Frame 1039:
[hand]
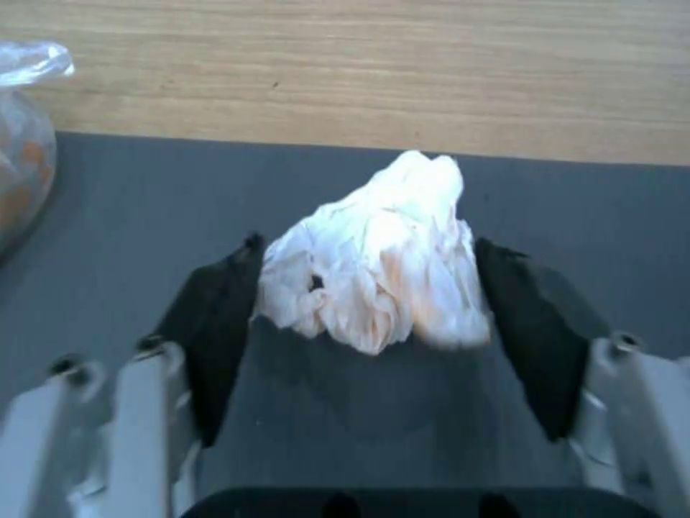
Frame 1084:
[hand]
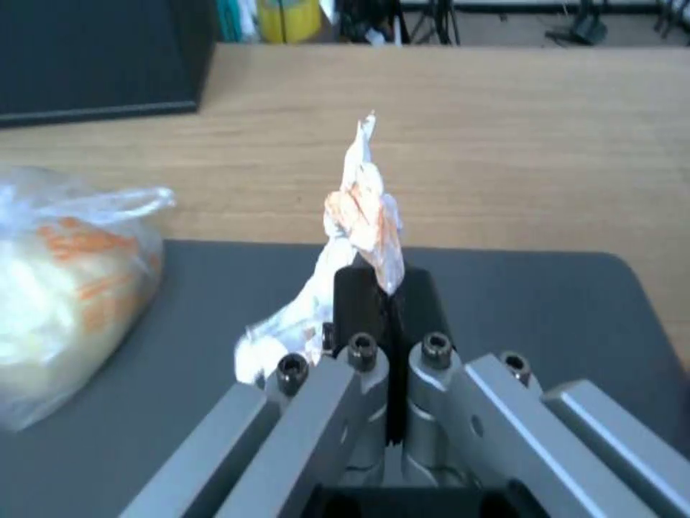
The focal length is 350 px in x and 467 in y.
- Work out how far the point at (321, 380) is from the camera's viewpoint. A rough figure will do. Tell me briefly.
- About 8 cm from the camera.
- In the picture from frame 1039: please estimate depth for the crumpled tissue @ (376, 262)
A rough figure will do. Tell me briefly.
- Looks like 12 cm.
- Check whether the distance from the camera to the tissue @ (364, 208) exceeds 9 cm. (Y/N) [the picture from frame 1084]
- Y
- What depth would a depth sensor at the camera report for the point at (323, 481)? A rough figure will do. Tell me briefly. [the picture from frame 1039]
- About 11 cm from the camera.
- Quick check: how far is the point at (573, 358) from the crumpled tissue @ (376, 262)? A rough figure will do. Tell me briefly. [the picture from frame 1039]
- Just about 6 cm.
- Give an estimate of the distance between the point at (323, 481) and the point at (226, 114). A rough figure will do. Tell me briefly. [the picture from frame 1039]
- ~14 cm
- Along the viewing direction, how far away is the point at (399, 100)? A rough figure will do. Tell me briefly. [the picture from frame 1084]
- Depth: 36 cm.
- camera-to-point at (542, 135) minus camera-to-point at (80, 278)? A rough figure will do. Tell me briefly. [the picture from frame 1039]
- Estimated 7 cm.
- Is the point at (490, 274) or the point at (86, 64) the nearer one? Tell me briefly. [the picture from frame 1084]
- The point at (490, 274) is the nearer one.
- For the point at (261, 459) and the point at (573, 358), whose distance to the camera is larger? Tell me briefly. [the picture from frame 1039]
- The farther one is the point at (261, 459).
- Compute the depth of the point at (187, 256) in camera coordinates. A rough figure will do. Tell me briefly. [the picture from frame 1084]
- Its depth is about 25 cm.
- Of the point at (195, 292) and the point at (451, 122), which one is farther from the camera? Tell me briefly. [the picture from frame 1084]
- The point at (451, 122) is the farther one.
